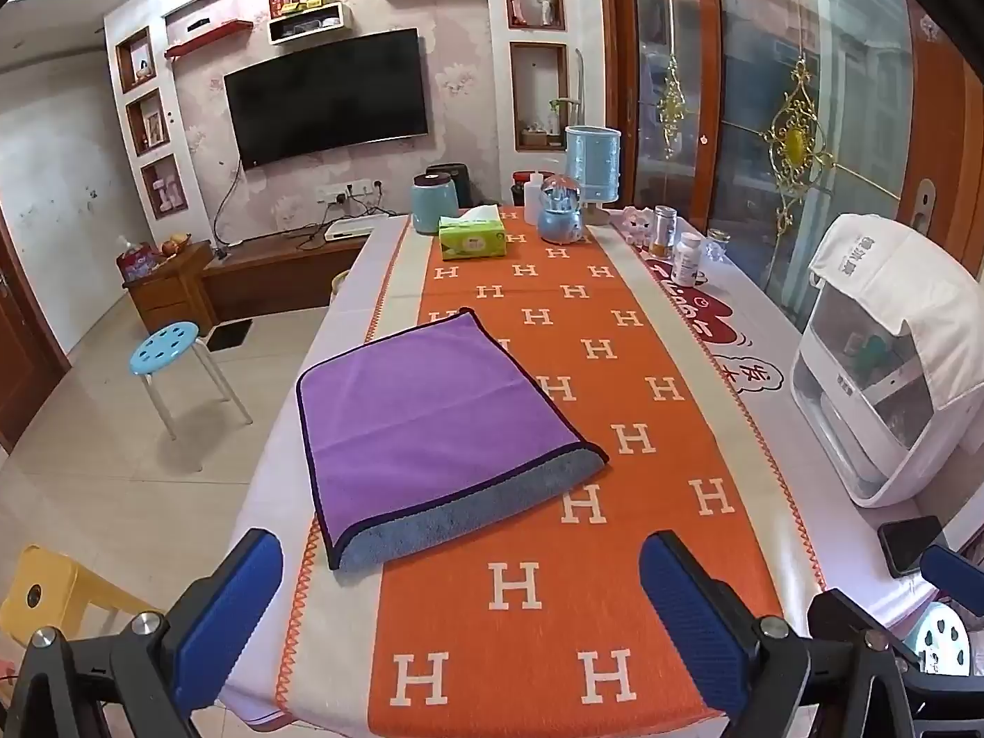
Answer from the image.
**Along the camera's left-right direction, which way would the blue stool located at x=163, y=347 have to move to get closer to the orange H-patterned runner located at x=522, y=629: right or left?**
Right.

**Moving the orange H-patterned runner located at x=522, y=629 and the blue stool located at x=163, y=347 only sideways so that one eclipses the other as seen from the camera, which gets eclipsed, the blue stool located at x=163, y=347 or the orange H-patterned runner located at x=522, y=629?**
The blue stool.

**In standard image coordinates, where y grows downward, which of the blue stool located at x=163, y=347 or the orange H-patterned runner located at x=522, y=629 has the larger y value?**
The orange H-patterned runner.

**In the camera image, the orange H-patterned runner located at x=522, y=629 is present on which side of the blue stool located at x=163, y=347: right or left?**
Right.

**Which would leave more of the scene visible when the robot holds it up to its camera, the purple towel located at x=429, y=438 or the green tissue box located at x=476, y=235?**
The green tissue box.

